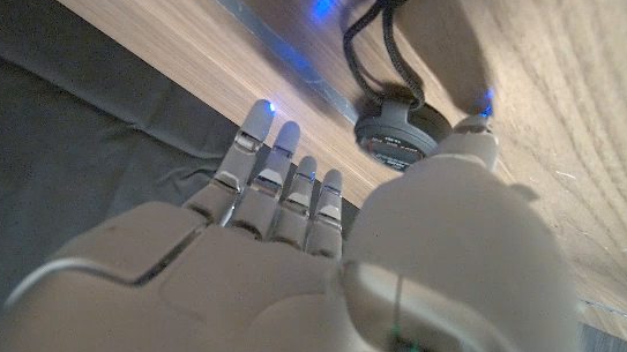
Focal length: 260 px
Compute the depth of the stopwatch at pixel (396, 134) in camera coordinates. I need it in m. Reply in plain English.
The stopwatch at pixel (396, 134) has a depth from the camera of 0.134 m.

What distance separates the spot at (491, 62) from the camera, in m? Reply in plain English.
From where the picture was taken, the spot at (491, 62) is about 0.100 m away.

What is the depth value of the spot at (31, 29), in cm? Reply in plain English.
The depth of the spot at (31, 29) is 27.7 cm.

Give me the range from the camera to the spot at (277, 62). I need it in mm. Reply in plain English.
The estimated depth of the spot at (277, 62) from the camera is 172 mm.

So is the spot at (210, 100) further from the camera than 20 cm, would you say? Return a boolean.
True

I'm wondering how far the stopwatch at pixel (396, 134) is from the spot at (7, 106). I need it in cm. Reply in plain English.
As the crow flies, the spot at (7, 106) to the stopwatch at pixel (396, 134) is 40.4 cm.

